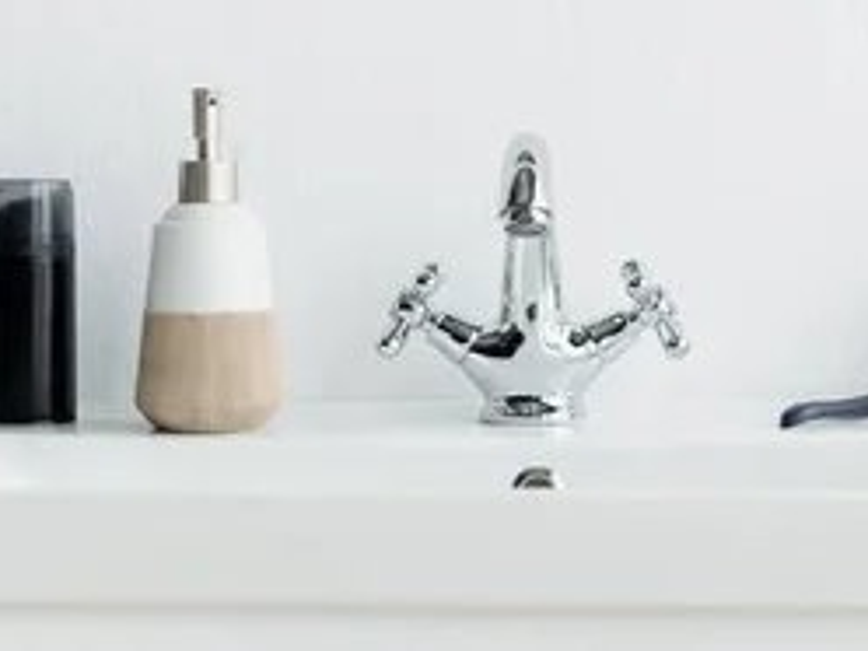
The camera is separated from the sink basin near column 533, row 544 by 6.2 ft.
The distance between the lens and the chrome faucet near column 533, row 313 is 7.4 ft.
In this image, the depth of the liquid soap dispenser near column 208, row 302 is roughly 7.2 ft.
